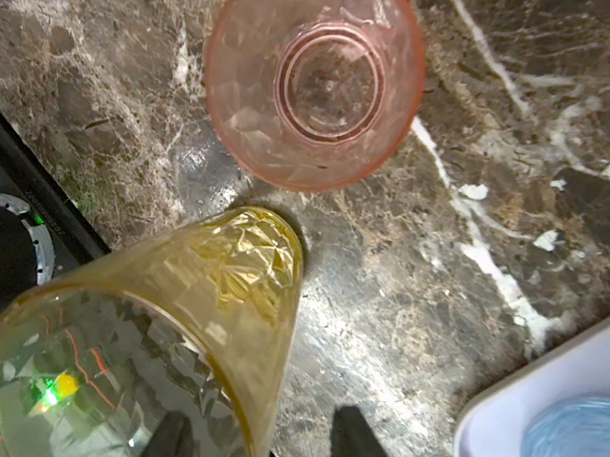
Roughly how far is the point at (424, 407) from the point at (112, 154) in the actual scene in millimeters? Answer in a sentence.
My estimate is 220 millimeters.
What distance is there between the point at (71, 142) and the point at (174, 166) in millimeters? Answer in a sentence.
My estimate is 69 millimeters.
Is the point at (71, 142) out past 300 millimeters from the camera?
no
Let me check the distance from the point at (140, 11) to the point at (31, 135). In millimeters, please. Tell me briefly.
About 102 millimeters.
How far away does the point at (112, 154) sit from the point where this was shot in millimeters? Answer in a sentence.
Its depth is about 242 millimeters.
